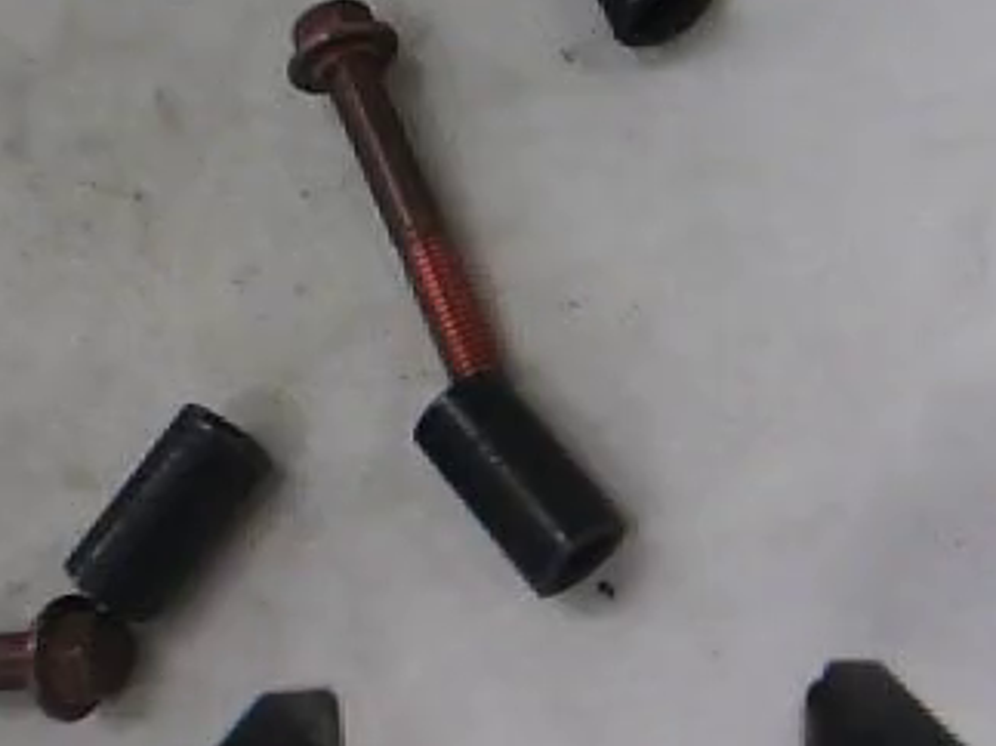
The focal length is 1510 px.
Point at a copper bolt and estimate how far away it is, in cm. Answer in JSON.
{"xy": [343, 47], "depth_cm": 26.5}
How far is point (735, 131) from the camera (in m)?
0.26
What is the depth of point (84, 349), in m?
0.28
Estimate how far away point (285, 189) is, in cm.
27.7
